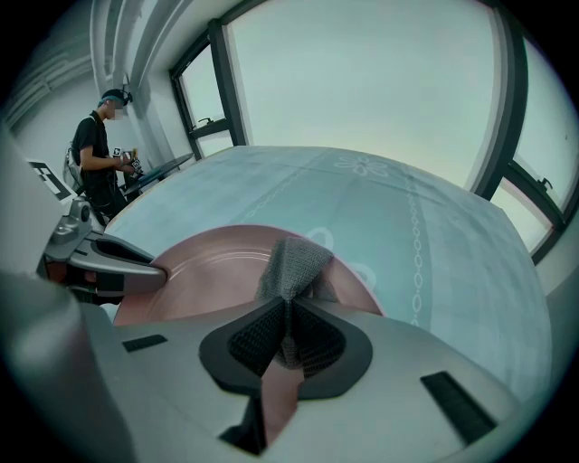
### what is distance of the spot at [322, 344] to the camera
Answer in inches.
2.7

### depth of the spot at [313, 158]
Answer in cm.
37.6

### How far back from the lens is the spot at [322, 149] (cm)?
43.9

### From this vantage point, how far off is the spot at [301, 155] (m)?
0.404

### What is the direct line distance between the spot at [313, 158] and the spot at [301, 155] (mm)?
49

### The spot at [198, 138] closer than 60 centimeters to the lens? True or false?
False

